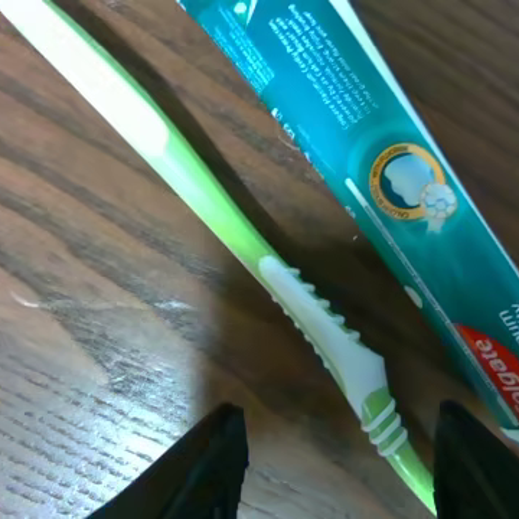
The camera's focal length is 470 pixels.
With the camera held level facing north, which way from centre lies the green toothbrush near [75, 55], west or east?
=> west
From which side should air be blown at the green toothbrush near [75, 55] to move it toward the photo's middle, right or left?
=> left
